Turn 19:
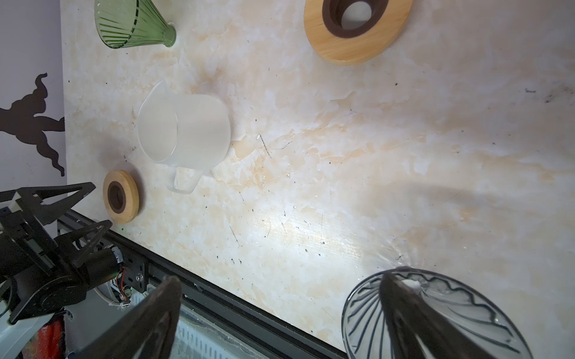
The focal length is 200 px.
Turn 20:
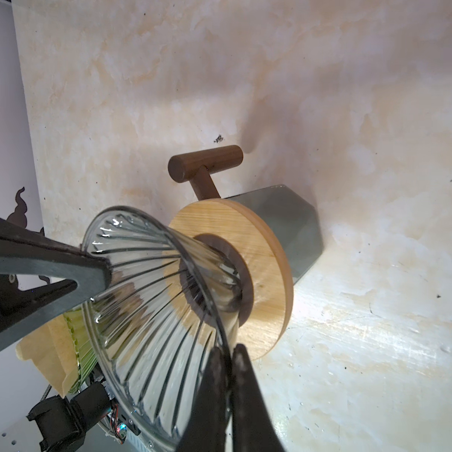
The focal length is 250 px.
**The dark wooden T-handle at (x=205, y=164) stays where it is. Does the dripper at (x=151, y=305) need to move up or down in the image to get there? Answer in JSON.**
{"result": "up"}

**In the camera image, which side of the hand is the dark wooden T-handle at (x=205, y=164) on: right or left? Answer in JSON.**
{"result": "left"}

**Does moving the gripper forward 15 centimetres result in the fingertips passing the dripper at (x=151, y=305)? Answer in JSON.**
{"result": true}

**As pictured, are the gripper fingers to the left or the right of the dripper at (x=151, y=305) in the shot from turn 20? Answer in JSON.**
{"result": "right"}

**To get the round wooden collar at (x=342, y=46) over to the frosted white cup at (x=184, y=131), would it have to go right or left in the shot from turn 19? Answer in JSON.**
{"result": "left"}

